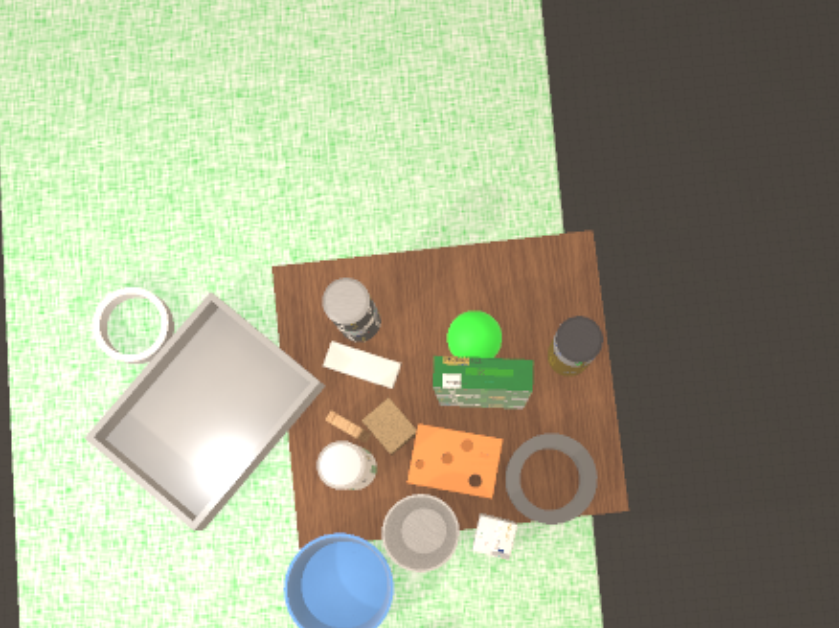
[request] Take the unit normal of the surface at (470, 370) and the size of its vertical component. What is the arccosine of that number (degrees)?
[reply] 0°.
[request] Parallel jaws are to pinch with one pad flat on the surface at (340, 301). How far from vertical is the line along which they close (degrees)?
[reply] 0°.
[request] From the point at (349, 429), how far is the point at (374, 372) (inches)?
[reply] 4 in.
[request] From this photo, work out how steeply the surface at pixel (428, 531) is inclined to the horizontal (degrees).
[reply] 0°.
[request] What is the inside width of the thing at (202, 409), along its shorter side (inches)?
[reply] 6 in.
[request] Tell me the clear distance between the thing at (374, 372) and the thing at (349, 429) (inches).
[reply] 2 in.
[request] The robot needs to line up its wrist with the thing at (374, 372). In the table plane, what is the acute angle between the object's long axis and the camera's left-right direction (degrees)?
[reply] 19°.
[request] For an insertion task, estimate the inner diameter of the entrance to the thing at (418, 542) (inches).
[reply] 3 in.
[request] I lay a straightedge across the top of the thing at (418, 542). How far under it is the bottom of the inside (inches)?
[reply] 3 in.
